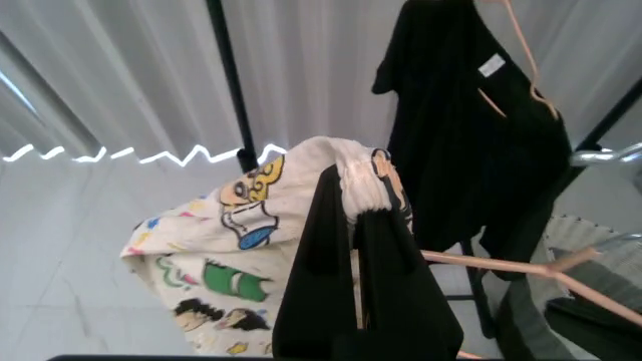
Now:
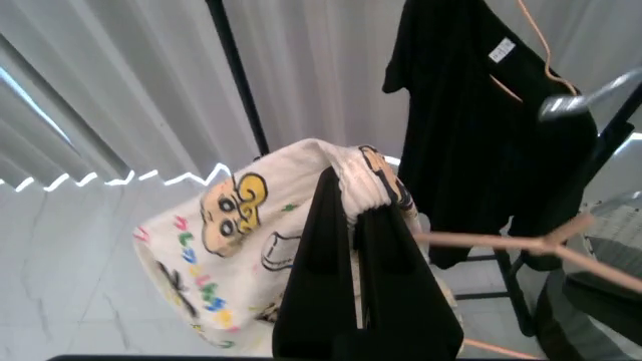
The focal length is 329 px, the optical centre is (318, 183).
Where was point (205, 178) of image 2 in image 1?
[182, 159]
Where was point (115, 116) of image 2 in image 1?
[89, 90]
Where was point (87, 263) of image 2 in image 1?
[48, 242]
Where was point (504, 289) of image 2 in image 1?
[469, 292]
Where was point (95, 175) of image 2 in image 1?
[62, 150]
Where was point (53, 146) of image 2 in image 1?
[16, 116]
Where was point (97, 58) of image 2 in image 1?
[73, 26]
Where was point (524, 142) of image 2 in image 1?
[504, 156]
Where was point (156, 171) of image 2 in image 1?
[132, 149]
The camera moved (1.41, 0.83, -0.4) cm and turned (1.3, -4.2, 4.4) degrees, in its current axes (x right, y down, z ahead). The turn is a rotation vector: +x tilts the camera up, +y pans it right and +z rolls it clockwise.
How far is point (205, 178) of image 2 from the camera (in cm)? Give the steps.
In image 1: (182, 159)
Lens distortion: small
With the camera's turn undone = (182, 159) rotated by (-1.3, 4.2, -4.4) degrees = (208, 176)
Shift in x = 208 - 205 = 3 px, too small to triangulate
Depth ≈ 163.9 cm
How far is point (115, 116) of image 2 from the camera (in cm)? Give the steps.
In image 1: (89, 90)
Lens distortion: small
With the camera's turn undone = (89, 90) rotated by (-1.3, 4.2, -4.4) degrees = (118, 118)
Shift in x = 118 - 115 = 3 px, too small to triangulate
Depth ≈ 138.8 cm
